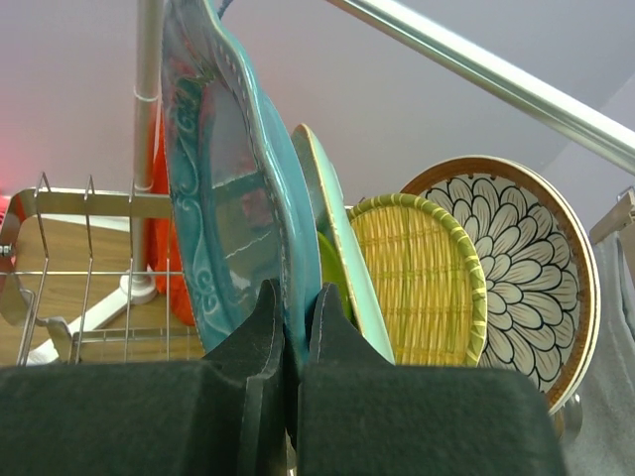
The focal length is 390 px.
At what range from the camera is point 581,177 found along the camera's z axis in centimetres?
64.6

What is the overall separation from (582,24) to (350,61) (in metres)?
0.318

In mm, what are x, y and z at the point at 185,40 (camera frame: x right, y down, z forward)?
(-57, -85, 163)

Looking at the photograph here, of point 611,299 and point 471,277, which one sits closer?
point 471,277

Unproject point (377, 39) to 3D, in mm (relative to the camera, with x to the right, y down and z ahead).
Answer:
(77, -270, 519)

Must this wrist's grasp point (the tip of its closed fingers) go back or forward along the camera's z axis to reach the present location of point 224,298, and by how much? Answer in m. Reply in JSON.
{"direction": "forward", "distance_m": 0.077}

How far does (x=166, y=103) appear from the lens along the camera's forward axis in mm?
218

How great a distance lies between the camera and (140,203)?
322 mm

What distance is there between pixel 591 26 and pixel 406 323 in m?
0.528

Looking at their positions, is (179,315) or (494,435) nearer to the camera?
(494,435)

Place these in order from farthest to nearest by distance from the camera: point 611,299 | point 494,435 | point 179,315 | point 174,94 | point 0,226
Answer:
point 179,315, point 611,299, point 0,226, point 174,94, point 494,435

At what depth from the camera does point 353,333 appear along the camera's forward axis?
9.4 centimetres

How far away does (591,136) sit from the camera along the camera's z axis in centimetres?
22.5

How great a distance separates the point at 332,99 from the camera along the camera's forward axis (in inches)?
22.96

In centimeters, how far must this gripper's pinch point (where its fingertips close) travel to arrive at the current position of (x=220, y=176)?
9.1

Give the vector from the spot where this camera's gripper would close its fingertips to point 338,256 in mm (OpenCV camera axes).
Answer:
(16, -11, 68)

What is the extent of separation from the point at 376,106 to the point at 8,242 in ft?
1.617

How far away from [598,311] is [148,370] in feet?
0.791

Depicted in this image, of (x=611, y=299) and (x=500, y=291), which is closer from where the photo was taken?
(x=500, y=291)

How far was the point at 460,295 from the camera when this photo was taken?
0.804ft

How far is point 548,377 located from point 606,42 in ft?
1.803

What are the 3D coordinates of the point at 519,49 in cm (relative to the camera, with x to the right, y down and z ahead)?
(28.1, -26.9, 54.2)

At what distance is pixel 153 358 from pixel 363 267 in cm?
48.8

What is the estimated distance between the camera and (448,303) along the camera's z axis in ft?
0.830

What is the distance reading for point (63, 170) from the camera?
65.1 centimetres

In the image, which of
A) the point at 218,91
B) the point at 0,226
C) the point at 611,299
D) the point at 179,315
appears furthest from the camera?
the point at 179,315

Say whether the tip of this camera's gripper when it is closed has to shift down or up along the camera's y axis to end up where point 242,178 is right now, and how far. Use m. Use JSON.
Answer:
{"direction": "up", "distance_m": 0.049}
